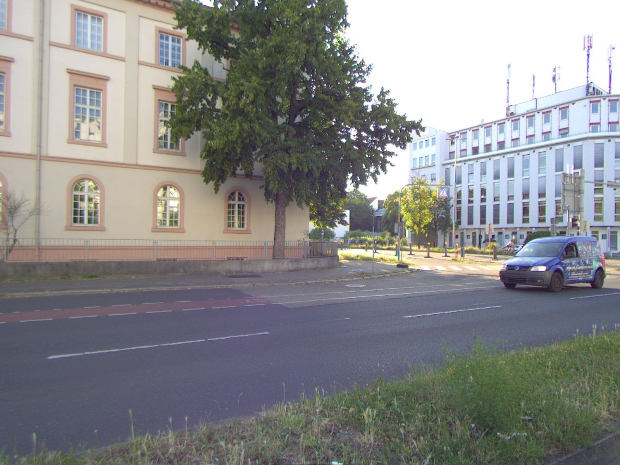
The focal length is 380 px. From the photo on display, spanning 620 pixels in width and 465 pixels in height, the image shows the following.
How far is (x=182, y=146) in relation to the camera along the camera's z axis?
1987cm

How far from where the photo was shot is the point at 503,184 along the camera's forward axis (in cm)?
6158

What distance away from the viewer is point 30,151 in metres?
16.9

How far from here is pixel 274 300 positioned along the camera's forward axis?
955 cm

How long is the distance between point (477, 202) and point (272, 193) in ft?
184

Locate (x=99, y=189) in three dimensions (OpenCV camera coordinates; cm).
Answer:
(-978, -190, 1809)

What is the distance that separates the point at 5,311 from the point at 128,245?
10769 millimetres

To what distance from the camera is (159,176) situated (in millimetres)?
19296

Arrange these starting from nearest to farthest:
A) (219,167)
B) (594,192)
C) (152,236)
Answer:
(219,167) → (152,236) → (594,192)

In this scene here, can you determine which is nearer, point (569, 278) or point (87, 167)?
point (569, 278)

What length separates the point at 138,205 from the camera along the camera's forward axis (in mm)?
18829

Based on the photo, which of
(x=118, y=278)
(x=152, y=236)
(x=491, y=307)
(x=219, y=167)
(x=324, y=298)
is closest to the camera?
(x=491, y=307)

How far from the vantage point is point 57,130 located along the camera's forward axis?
17438 mm

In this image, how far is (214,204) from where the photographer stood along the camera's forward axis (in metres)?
20.5

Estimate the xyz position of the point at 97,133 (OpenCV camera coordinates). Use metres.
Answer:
(-9.94, -4.48, 18.26)

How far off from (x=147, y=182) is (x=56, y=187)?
12.2 ft

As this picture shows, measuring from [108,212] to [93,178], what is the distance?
5.41ft

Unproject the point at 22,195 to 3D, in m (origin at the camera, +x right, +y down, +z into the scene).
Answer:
(-12.30, -1.50, 16.78)

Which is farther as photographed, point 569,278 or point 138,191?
point 138,191

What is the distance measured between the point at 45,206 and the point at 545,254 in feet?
66.1

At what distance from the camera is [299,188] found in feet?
54.5

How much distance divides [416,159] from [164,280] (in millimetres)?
69179

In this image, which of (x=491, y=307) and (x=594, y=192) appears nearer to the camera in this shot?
(x=491, y=307)
